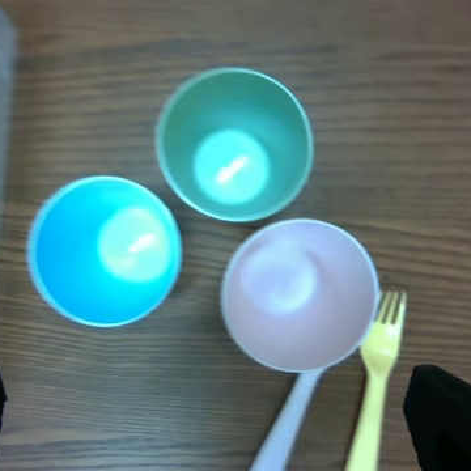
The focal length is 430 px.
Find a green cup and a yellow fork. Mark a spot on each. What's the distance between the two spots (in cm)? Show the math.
Green cup: pixel (234, 130), depth: about 29.0 cm
Yellow fork: pixel (380, 347), depth: about 28.1 cm
Gap across the image: about 17.5 cm
Depth gap = 29.0 - 28.1 = 0.9 cm
Total distance = sqrt(gap across the image^2 + depth gap^2) = sqrt(17.5^2 + 0.9^2) = 17.5 cm
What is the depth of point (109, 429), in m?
0.300
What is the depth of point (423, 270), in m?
0.286
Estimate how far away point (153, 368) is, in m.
0.298
